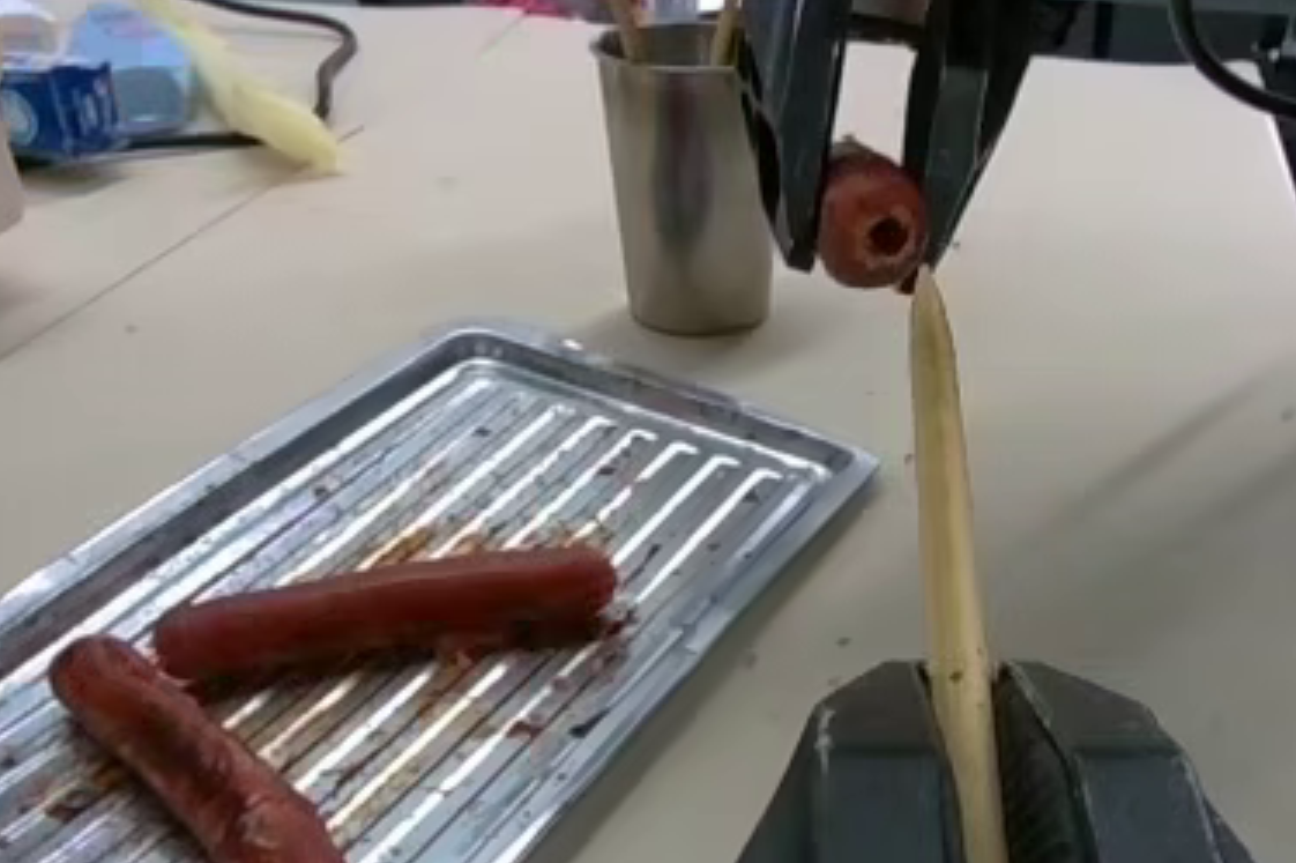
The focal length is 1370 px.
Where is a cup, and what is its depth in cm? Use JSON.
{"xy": [680, 161], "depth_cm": 40.7}
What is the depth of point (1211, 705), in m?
0.289
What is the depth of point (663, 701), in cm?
26.9
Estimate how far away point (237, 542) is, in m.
0.321
